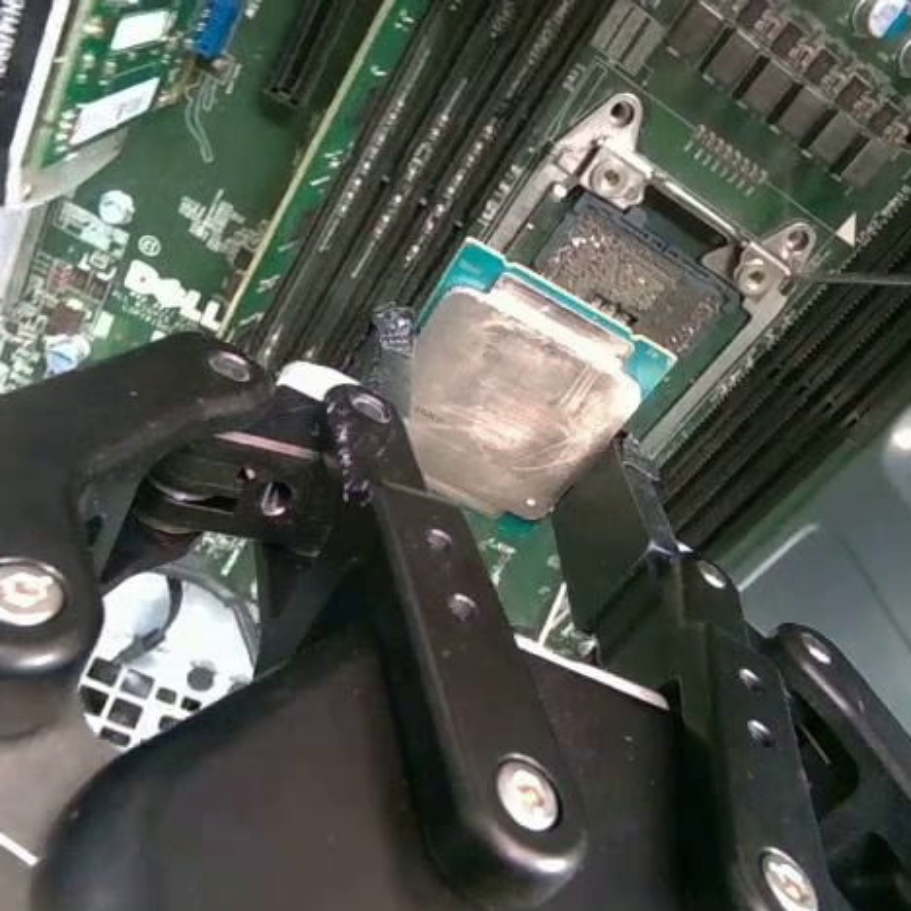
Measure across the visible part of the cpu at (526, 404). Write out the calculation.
Real span ~ 4.1 cm
Opposite edges: (414, 340), (601, 447)
Apparent span = sqrt((601 - 414)**2 + (447 - 340)**2) = 215 px
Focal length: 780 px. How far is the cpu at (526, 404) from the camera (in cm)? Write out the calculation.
Distance from the camera = focal length * real span / apparent span = 780 * 4.1 / 215 = 14.9 cm
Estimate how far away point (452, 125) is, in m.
0.18
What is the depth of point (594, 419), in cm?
14.5
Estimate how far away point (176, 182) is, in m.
0.19
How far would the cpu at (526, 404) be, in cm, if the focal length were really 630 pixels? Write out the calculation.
Distance from the camera = focal length * real span / apparent span = 630 * 4.1 / 215 = 12.0 cm
